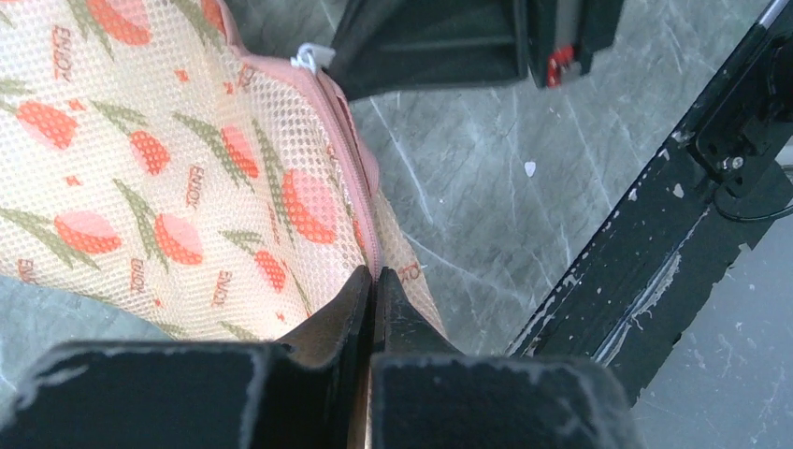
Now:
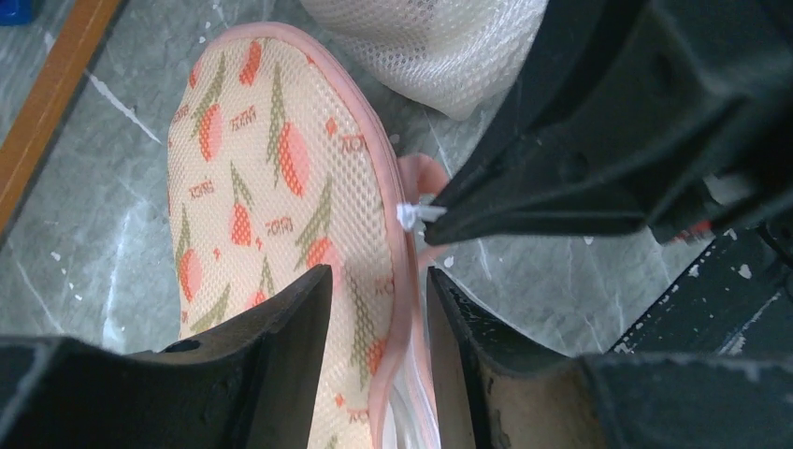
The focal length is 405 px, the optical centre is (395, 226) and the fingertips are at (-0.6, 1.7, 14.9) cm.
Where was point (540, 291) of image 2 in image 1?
[485, 230]
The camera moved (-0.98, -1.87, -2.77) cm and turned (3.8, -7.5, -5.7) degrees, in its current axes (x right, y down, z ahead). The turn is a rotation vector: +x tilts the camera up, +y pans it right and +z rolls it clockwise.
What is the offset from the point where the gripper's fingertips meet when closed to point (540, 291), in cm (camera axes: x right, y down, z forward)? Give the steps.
Match in image 1: (485, 230)
Lens distortion: small
Corrected for the turn = (485, 230) rotated by (-3.8, 7.5, 5.7) degrees = (541, 270)
Shift in y = 270 − 291 = -21 px
Pixels from centre = 270 − 226 = 44 px
Depth = (focal length × move down − pixels from centre × move ahead) / shift = (405 × (-1.87) − 44 × (-2.77)) / (-21) = (-757.35 − (-121.88)) / (-21) = -635.47 / (-21) = 30.3 cm
Right of the camera = (x − centre x) × depth / focal length = (540 − 395) × 30.3 / 405 = 10.8 cm
Down from the camera = (y − centre y) × depth / focal length = (291 − 226) × 30.3 / 405 = 4.9 cm
Offset = (right, down, depth) − fingertips = (10.8, 4.9, 30.3) − (-0.6, 1.7, 14.9) = (11.4, 3.2, 15.4) cm
Between the fingers? no
